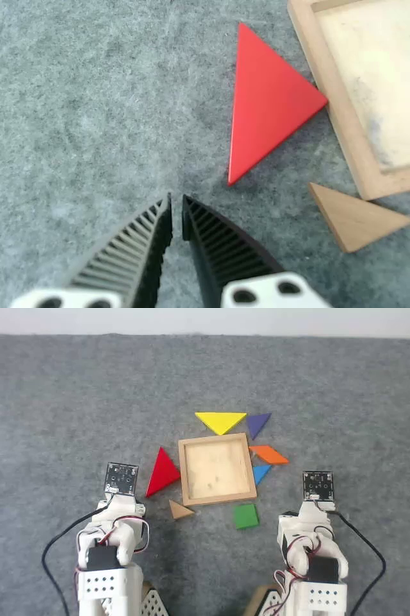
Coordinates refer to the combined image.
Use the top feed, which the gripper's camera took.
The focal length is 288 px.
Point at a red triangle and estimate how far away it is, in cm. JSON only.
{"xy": [266, 99], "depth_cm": 15.1}
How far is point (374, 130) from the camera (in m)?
0.146
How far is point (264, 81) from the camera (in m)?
0.154
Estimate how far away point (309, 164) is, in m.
0.148
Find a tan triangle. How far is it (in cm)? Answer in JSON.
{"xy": [354, 219], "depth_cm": 13.3}
